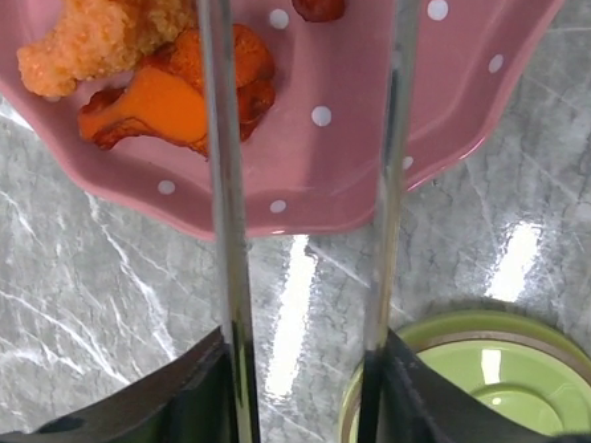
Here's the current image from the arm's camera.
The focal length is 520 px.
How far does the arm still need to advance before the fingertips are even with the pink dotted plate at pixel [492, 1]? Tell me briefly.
8.7 centimetres ahead.

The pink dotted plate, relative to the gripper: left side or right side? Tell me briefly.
Hmm, right.

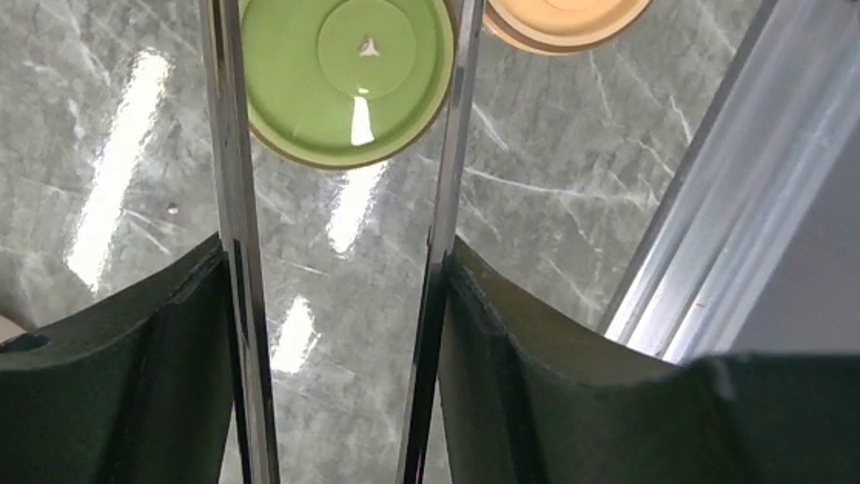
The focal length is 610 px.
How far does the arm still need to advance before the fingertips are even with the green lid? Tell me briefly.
14.7 centimetres ahead.

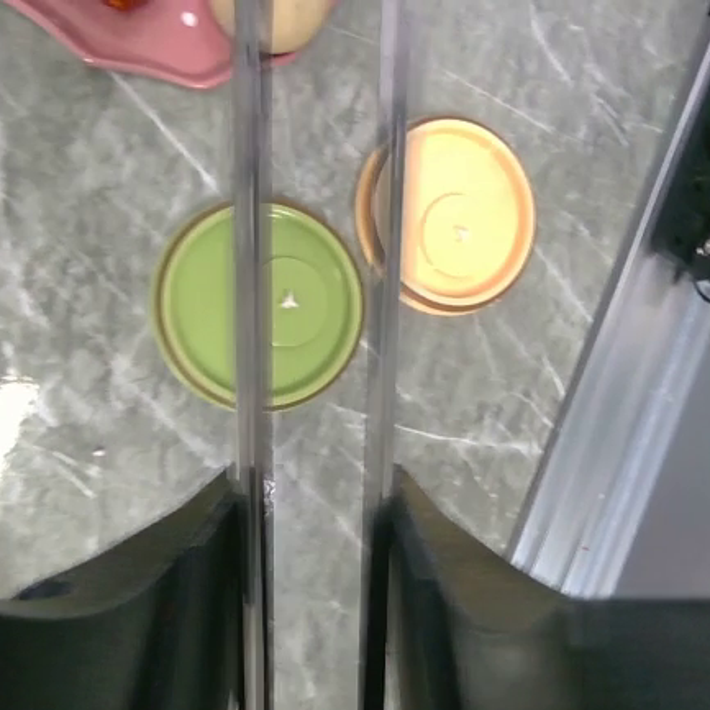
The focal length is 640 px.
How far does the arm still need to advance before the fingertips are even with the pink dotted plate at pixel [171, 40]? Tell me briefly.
25.2 centimetres ahead.

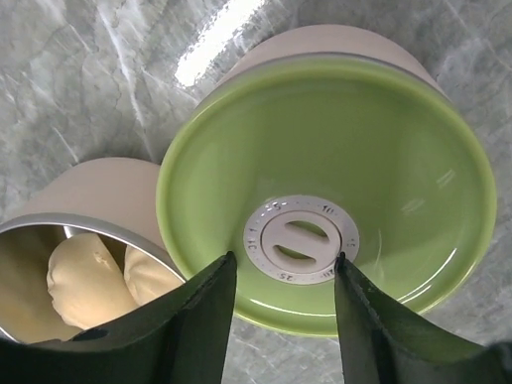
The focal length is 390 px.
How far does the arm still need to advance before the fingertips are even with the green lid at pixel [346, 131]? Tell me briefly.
1.1 centimetres ahead.

